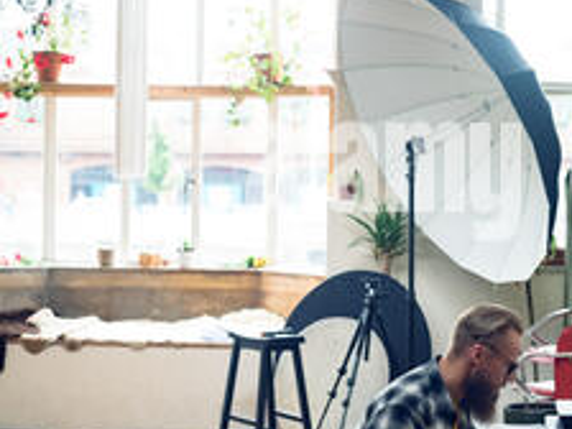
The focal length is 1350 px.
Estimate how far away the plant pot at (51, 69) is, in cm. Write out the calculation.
Edges: (33, 59), (74, 59)
Actual size ≈ 23.8 cm
Size in the image = 74 - 33 = 41 px
Distance from the camera = focal length * actual size / size in the image = 1350 * 23.8 / 41 = 783.7 cm
